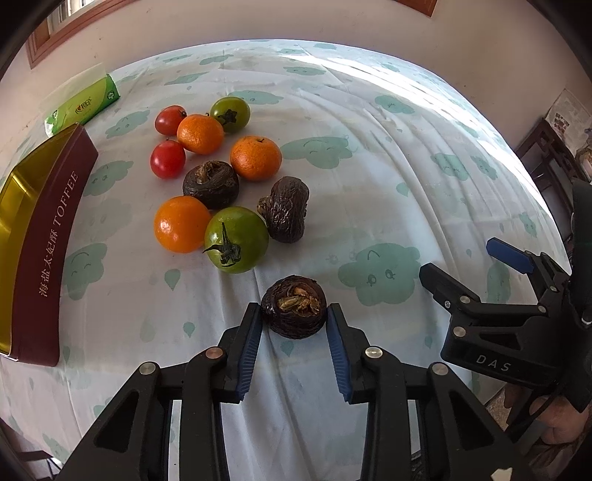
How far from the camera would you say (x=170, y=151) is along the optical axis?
0.142 meters

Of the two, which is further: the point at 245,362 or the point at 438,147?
the point at 438,147

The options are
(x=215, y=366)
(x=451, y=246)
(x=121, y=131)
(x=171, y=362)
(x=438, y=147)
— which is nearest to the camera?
(x=215, y=366)

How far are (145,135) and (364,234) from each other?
0.241 m

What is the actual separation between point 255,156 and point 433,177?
18.3 cm

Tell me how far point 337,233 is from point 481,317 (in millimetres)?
109

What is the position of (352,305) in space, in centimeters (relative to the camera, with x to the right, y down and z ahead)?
(3.6, 3.3, 13.5)

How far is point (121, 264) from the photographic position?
0.417ft

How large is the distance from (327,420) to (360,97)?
1.144 feet

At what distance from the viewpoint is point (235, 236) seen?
0.109m

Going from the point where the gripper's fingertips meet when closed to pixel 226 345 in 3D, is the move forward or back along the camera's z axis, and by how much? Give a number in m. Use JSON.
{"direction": "back", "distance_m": 0.047}

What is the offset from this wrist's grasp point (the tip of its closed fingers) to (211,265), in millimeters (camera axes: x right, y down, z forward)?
(-52, -26, 5)

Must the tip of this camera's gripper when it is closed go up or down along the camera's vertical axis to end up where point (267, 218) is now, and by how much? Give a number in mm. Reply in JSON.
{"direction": "up", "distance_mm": 53}

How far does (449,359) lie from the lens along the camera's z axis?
0.087 m

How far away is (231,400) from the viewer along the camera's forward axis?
0.206 feet

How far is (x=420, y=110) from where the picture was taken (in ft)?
0.884

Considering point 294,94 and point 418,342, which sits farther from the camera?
point 294,94

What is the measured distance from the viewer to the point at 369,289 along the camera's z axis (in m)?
0.141

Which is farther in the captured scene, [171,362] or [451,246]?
[451,246]

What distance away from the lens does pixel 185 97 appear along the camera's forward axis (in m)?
0.218

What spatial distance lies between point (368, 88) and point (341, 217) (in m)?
0.265

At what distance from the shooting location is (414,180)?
186 millimetres

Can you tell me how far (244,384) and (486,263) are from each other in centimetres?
22.5

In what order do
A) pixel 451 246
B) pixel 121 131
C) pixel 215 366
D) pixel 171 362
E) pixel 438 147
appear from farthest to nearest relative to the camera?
pixel 438 147 → pixel 121 131 → pixel 451 246 → pixel 171 362 → pixel 215 366

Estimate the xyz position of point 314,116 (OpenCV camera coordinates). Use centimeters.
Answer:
(2.1, -14.6, 21.4)

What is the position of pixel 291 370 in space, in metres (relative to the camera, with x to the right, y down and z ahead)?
(-0.002, 0.066, 0.115)

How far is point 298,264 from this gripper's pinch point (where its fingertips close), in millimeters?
29
